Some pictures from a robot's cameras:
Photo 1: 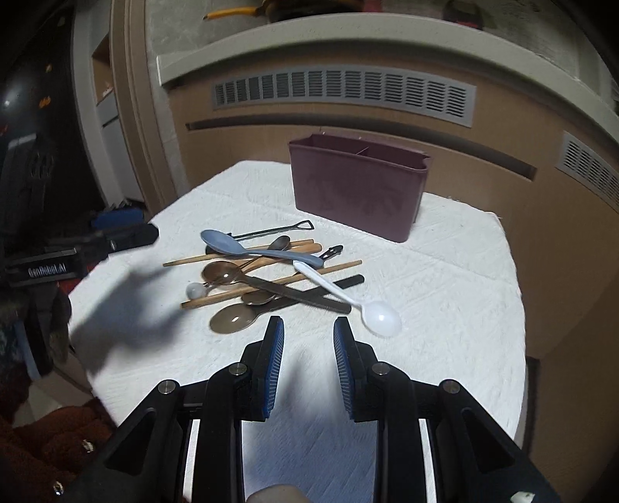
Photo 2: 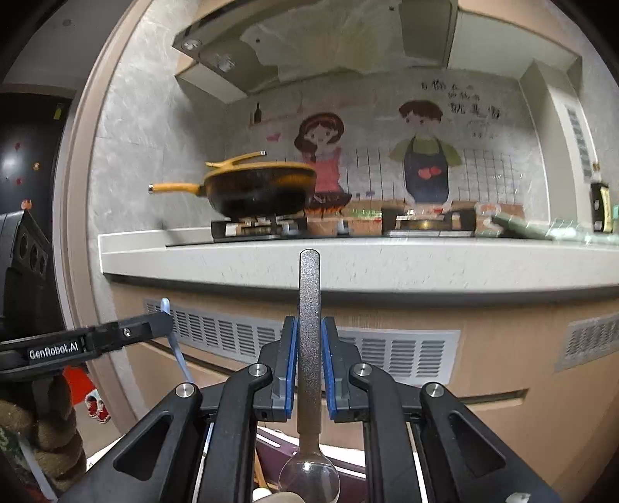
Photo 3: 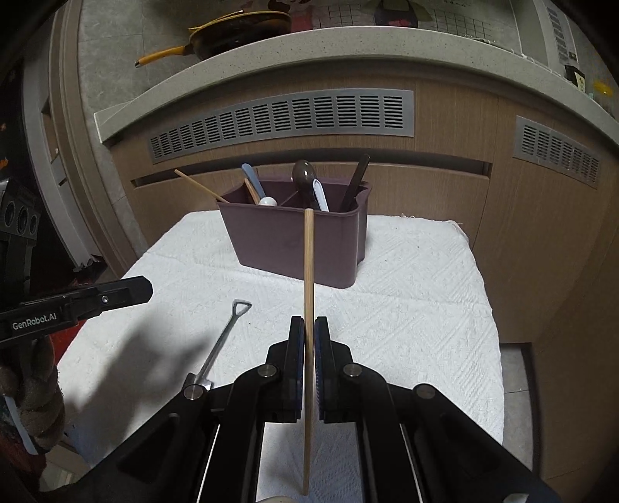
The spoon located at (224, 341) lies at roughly 0.246 m from the camera.
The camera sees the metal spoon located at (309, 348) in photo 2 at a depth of 0.113 m.
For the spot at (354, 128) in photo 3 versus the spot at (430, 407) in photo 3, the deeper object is the spot at (354, 128) in photo 3.
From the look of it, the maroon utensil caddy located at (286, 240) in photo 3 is 0.278 m from the camera.
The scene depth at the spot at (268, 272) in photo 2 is 0.285 m.
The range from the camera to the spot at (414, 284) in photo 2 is 0.228 m.
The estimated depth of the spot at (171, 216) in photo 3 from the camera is 0.582 m.
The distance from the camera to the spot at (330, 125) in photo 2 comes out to 0.799 m.
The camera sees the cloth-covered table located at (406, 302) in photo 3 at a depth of 0.259 m.
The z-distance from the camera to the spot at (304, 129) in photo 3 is 0.362 m.
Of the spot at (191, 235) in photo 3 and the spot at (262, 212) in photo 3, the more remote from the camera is the spot at (191, 235) in photo 3.
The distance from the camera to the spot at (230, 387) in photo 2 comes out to 0.071 m.
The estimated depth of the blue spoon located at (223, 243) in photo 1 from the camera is 0.281 m.
